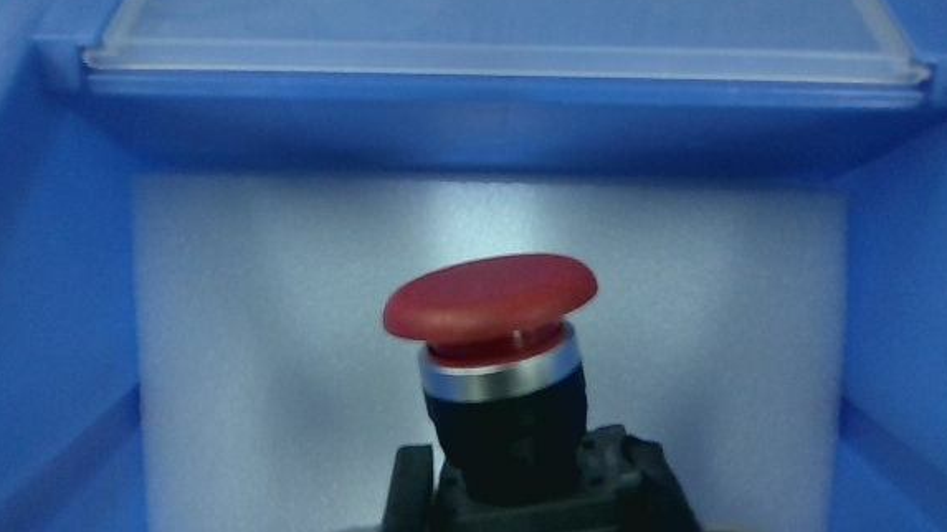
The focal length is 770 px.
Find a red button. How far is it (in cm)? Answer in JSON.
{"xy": [493, 298], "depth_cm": 13.8}
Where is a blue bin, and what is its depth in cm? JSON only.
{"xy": [119, 58], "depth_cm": 14.4}
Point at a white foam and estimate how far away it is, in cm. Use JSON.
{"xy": [280, 397], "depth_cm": 19.4}
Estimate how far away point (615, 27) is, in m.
0.15
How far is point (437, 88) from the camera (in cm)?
14.7
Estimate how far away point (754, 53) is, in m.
0.15
